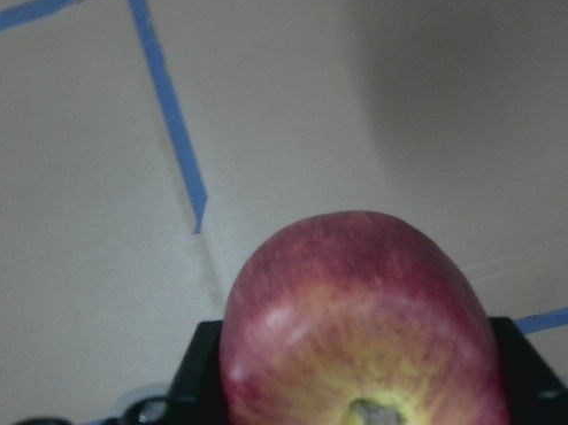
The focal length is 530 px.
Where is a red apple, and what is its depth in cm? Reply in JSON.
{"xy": [354, 326], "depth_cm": 12.1}
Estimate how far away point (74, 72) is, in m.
0.285
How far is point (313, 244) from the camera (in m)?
0.140
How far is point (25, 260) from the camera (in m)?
0.305
